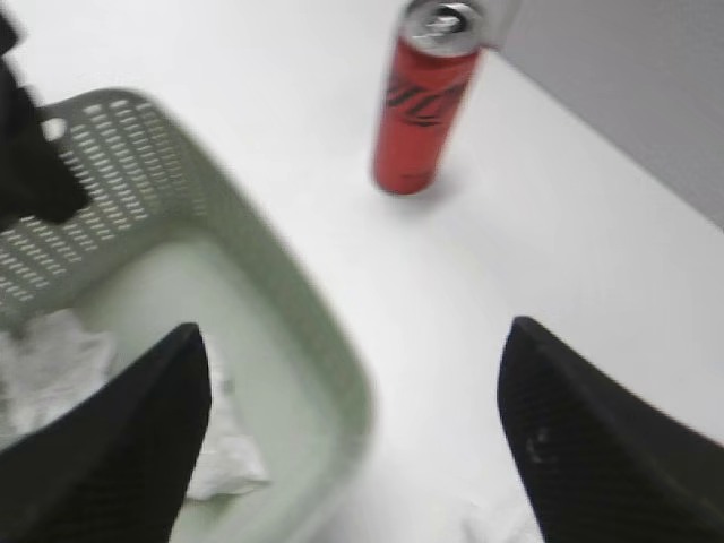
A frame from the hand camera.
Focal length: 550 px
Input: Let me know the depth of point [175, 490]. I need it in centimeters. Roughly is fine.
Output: About 10 centimetres.
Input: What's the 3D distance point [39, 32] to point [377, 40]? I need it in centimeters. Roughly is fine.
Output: About 30 centimetres.
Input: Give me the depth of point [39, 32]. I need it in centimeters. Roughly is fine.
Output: About 49 centimetres.
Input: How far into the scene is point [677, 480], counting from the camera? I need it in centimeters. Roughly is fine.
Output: About 7 centimetres.
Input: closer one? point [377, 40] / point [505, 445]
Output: Point [505, 445].
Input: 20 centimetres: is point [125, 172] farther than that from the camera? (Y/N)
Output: Y.
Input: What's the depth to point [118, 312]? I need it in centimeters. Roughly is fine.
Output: About 37 centimetres.
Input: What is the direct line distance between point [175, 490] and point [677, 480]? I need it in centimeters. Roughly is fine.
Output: About 8 centimetres.
